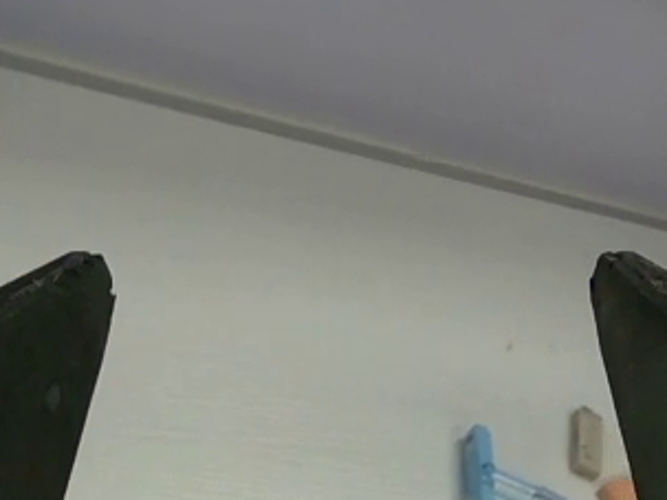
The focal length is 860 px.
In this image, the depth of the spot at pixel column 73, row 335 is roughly 5.3 in.
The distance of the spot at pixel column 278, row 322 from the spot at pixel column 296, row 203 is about 5.0 in.
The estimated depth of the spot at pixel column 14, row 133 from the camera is 25.1 in.
